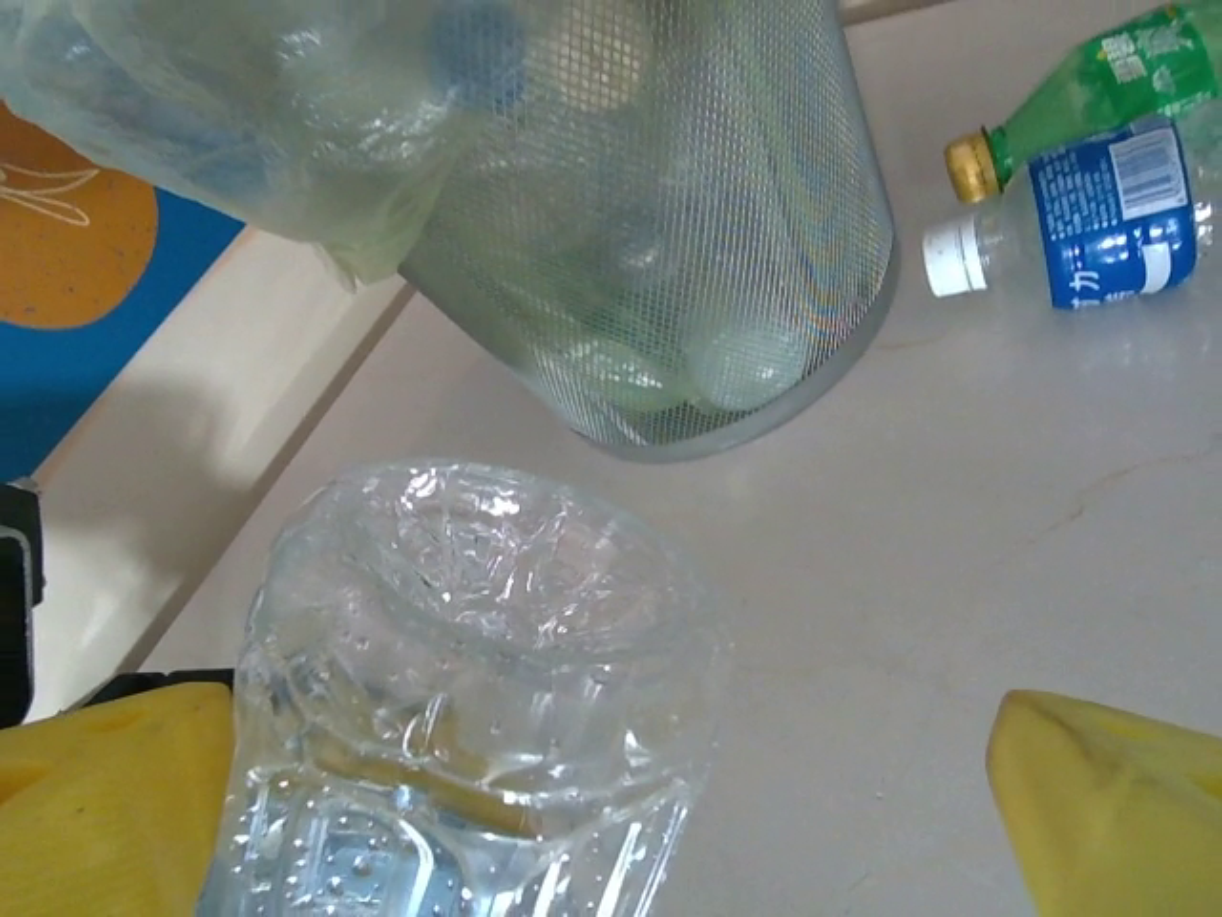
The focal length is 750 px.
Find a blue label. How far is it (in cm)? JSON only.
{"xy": [1114, 195], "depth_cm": 26.2}
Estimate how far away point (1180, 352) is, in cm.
27.8
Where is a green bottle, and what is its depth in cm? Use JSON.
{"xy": [1152, 65], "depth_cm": 28.9}
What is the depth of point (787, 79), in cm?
25.6
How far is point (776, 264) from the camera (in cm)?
30.2
